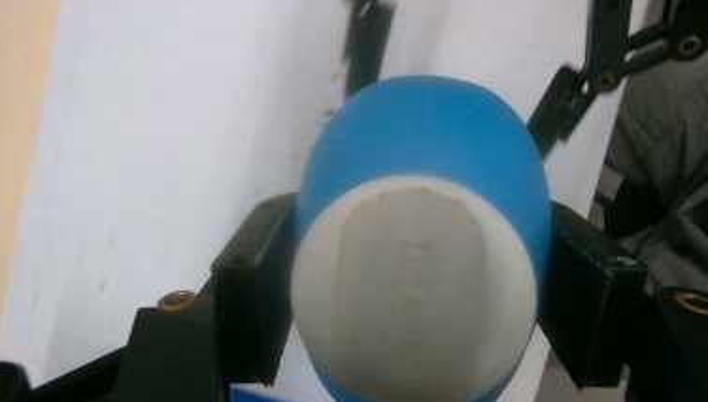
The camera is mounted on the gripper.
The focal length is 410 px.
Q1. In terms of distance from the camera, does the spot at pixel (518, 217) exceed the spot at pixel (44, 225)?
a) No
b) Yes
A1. a)

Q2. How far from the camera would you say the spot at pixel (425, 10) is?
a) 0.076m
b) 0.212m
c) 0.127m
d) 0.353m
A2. d)

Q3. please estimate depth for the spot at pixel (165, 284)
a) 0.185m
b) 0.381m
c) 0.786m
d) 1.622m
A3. b)

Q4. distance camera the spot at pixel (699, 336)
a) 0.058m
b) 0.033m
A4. a)

